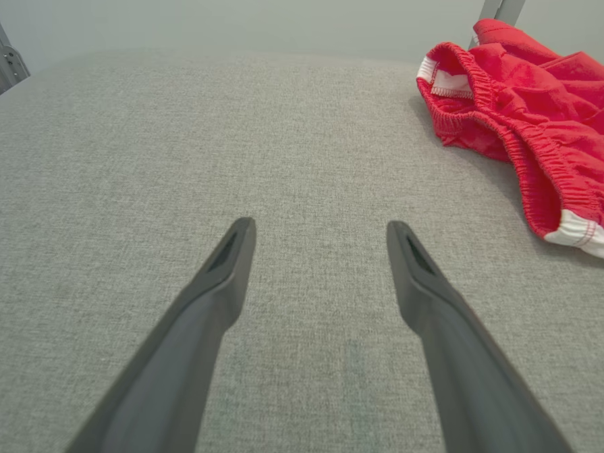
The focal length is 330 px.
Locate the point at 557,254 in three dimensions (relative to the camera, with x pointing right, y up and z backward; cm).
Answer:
(13.8, -1.5, -17.1)

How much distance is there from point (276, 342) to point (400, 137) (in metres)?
0.170

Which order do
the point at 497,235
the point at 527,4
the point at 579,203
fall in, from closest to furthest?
the point at 579,203
the point at 497,235
the point at 527,4

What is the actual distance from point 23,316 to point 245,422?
0.111m

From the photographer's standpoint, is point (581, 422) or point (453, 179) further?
point (453, 179)

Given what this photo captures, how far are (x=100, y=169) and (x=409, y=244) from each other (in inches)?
7.96

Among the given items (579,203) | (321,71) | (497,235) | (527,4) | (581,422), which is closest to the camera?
(581,422)

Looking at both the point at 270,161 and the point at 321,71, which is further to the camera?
the point at 321,71

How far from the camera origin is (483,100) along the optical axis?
0.217 m

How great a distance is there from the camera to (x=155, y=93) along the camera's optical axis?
0.275m

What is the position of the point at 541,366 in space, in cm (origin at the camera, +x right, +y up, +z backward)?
(10.3, -6.0, -13.7)

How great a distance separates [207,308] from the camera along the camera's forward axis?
2.84 inches

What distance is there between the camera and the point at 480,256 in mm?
170

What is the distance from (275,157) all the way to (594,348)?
0.639 feet

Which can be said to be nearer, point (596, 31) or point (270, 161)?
point (270, 161)

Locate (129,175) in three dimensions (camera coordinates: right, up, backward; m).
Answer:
(-0.107, 0.032, -0.205)

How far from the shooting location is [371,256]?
169 millimetres

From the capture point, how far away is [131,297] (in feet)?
0.502

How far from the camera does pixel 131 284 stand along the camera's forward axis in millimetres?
157

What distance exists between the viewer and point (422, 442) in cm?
12.2

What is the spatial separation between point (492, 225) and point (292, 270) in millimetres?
116

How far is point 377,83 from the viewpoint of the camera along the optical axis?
0.301 meters

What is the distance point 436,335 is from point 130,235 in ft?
0.523
